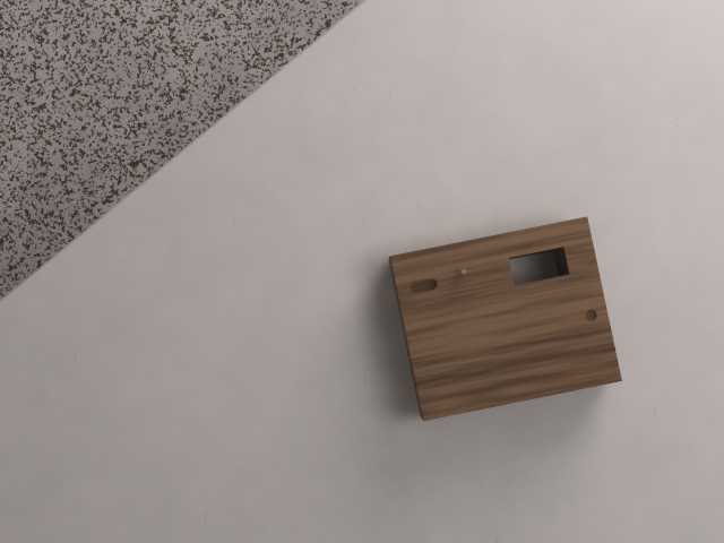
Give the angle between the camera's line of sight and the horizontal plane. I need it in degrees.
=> 87°
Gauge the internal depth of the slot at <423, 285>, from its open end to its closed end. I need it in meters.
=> 0.005 m
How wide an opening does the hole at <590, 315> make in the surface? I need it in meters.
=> 0.008 m
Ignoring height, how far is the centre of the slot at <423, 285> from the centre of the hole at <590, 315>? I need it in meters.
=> 0.124 m
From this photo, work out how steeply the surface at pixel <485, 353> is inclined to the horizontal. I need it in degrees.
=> 0°
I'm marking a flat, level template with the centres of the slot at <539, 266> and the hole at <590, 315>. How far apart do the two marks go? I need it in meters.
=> 0.052 m
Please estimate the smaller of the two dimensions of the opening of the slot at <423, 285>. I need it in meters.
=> 0.008 m
